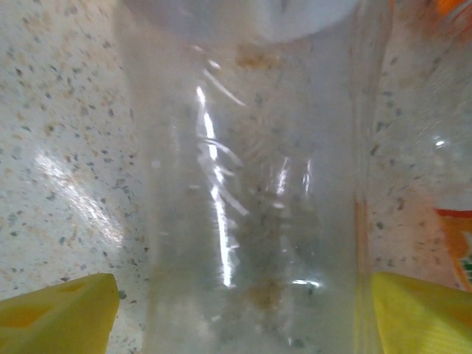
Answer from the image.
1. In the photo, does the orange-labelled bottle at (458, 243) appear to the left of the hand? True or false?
False
